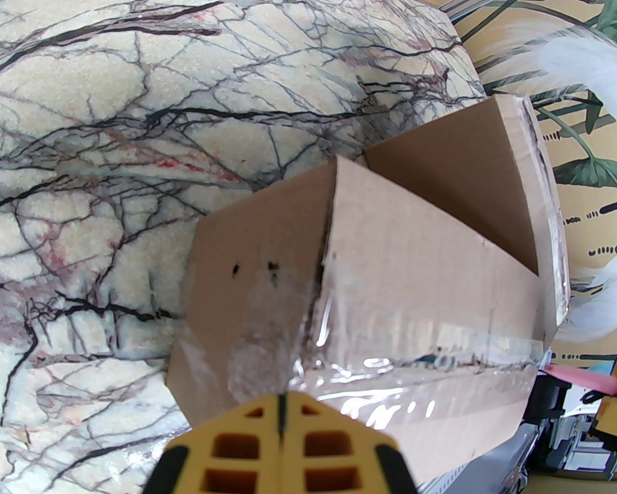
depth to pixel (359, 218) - 11 cm
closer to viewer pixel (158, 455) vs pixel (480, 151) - Pixel (158, 455)
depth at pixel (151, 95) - 23 cm
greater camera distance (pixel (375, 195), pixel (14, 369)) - Pixel (14, 369)
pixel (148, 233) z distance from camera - 22 cm
